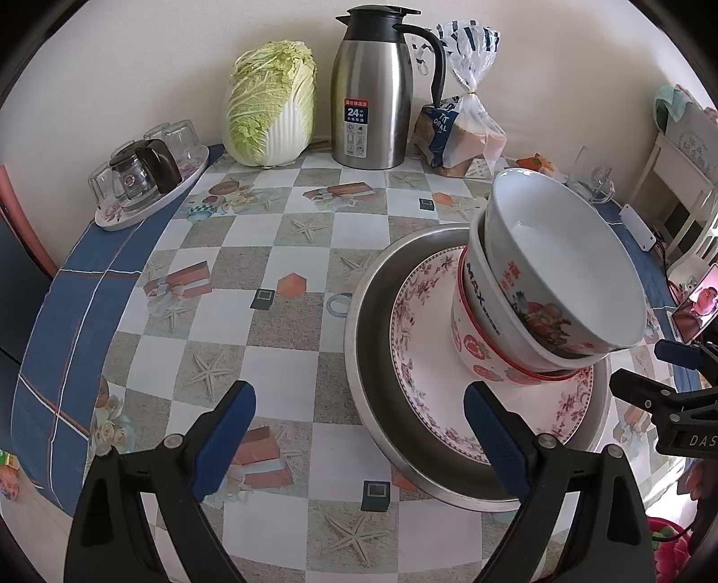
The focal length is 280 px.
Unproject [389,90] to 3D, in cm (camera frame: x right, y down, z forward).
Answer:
(4.4, -30.7, 29.7)

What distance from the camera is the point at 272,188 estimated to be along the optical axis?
36.3 cm

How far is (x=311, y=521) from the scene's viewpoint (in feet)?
0.51

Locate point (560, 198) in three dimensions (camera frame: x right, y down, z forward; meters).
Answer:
(0.131, -0.071, 0.132)

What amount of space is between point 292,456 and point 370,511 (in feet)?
0.24

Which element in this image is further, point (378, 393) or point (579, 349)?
point (378, 393)

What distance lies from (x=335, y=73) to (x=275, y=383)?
0.41m

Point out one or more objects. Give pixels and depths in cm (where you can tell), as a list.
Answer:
- floral plate (431,359): 19.4 cm
- stacked bowls (552,287)

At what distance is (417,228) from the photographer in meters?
0.32

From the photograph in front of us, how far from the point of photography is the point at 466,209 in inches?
13.78

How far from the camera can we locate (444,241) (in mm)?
227

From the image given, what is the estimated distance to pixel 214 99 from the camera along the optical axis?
0.38m

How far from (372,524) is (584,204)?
0.27 m

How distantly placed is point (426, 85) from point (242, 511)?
2.112 feet

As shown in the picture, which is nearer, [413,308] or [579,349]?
[579,349]

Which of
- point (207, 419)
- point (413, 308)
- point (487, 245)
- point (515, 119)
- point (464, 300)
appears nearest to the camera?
point (207, 419)

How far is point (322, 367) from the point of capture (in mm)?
225

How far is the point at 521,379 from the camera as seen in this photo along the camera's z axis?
13.4 cm
